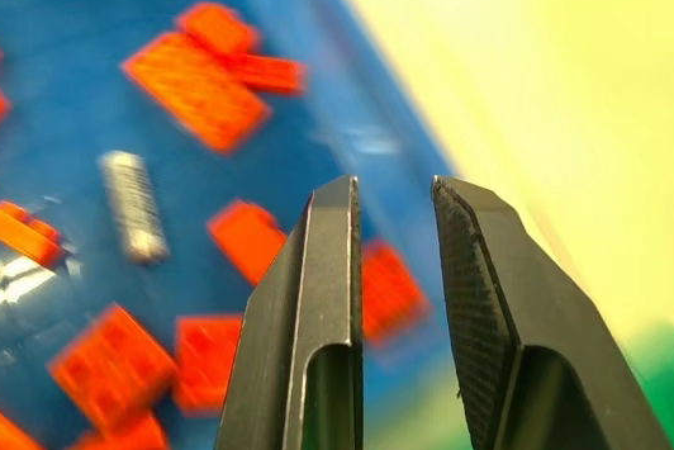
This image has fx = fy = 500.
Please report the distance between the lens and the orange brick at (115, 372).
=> 172 millimeters.
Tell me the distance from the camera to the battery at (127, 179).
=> 213 millimeters.
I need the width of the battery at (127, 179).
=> 17 millimeters.
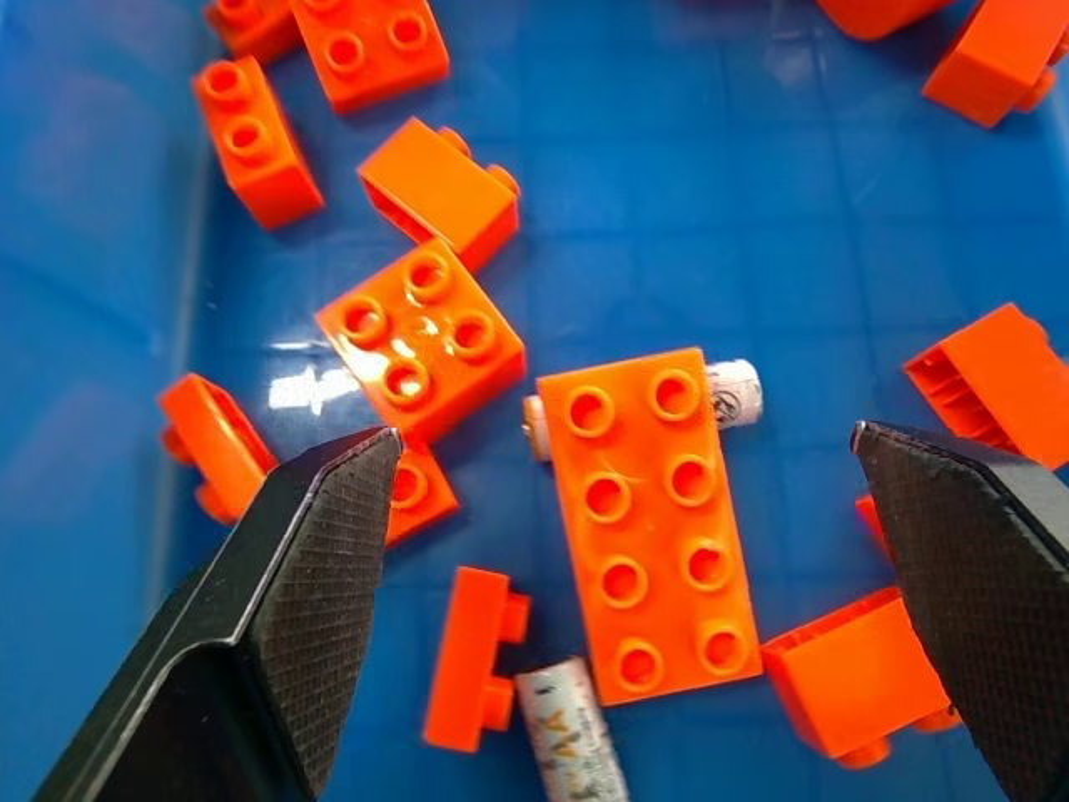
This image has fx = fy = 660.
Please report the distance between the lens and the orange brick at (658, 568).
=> 123 millimeters.
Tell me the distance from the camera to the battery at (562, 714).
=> 119 millimeters.
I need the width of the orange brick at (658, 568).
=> 31 millimeters.
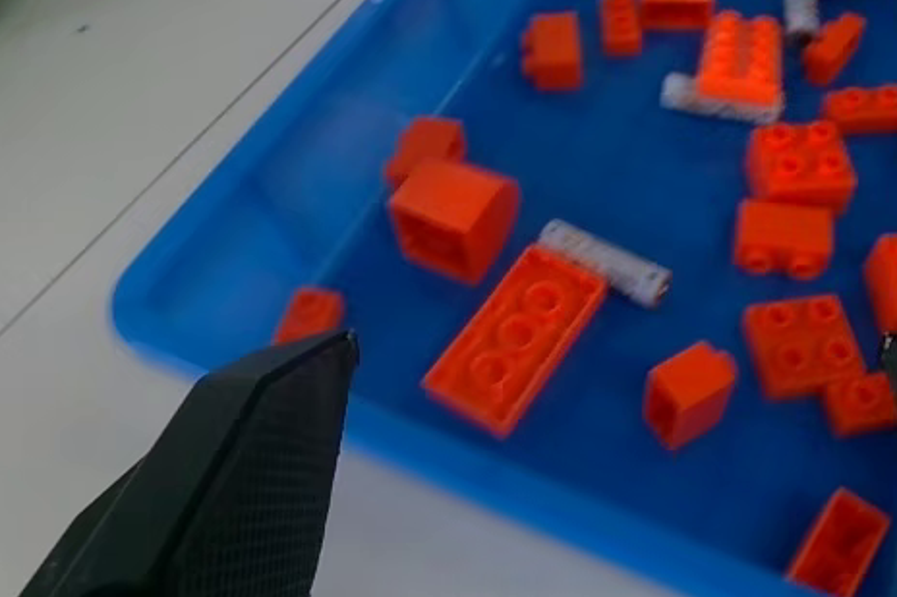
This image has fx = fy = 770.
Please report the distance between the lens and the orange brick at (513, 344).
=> 238 millimeters.
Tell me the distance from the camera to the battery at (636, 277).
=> 252 millimeters.
